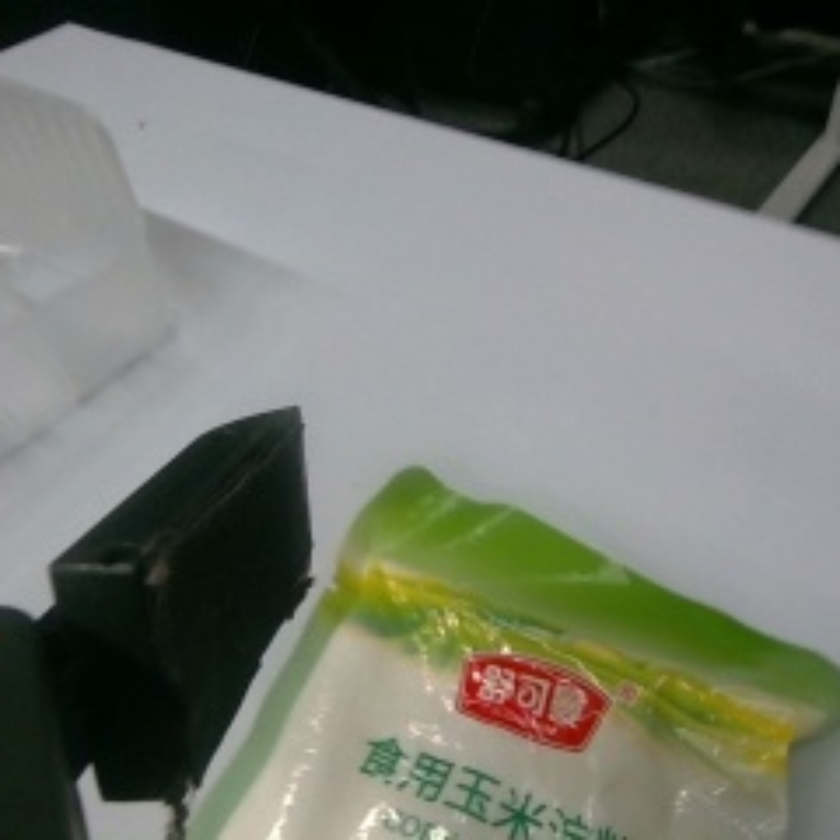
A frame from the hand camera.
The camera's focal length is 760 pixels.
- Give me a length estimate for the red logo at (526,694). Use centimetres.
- 3.8 cm
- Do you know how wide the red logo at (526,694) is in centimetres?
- 1.8 cm
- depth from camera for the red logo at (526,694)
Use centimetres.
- 19.9 cm
